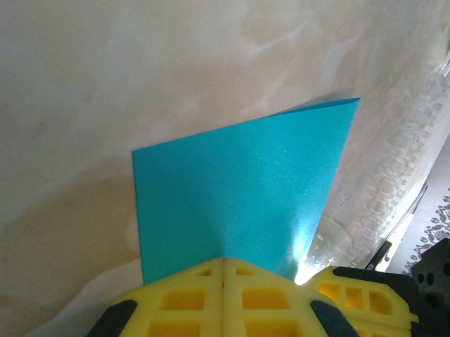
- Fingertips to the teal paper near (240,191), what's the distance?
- It's 3.1 centimetres.
